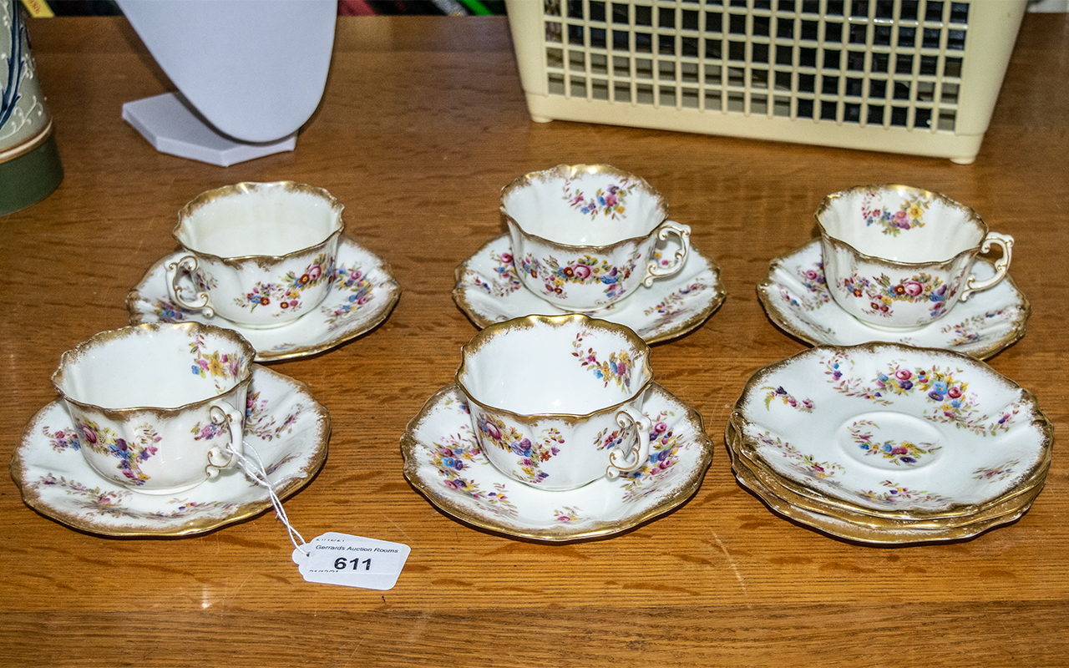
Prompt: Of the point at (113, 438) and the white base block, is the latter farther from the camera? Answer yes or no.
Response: yes

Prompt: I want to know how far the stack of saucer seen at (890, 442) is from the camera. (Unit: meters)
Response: 0.73 m

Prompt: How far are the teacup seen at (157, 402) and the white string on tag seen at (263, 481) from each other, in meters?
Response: 0.07 m

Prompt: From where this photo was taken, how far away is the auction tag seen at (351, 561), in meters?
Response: 0.69 m

